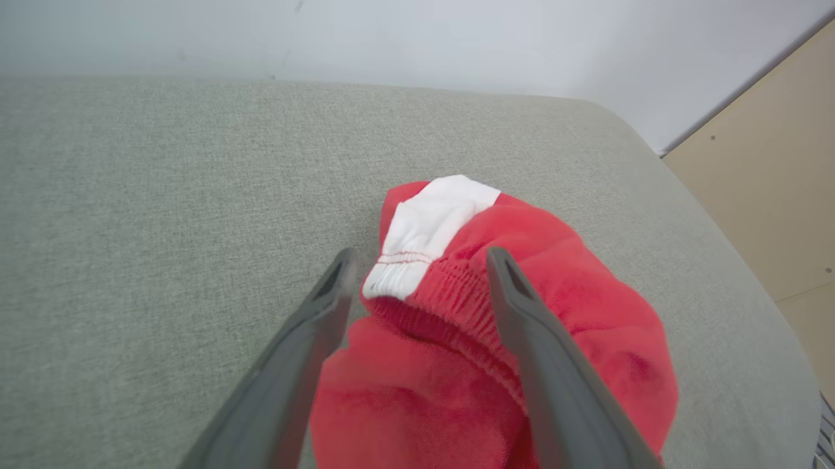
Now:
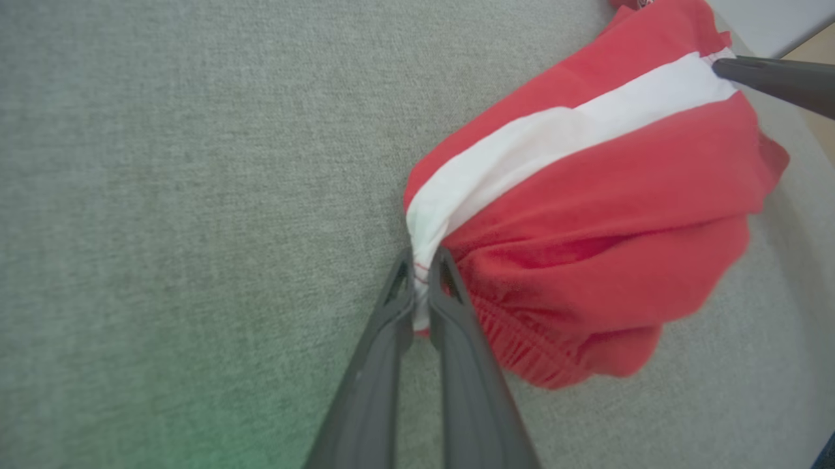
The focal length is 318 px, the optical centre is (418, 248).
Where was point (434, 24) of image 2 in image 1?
[278, 246]
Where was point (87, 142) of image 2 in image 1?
out of view
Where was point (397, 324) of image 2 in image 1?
on the gripper
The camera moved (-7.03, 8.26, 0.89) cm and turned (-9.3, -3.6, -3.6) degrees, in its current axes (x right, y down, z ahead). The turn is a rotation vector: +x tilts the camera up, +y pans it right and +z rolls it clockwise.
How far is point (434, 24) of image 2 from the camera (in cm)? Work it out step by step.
In image 1: (278, 246)
Lens distortion: small
With the camera's turn undone = (278, 246) rotated by (9.3, 3.6, 3.6) degrees = (301, 186)
Shift in y = 186 − 24 = 162 px
Pixels from centre = 186 − 248 = -62 px
Depth = (focal length × move down − pixels from centre × move ahead) ÷ shift = (318 × 8.26 − (-62) × 0.89) ÷ 162 = (2626.68 − (-55.18)) ÷ 162 = 2681.86 ÷ 162 = 16.6 cm
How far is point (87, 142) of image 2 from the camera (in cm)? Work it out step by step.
In image 1: out of view, so can't triangulate
Estimated depth ≈ 8.8 cm
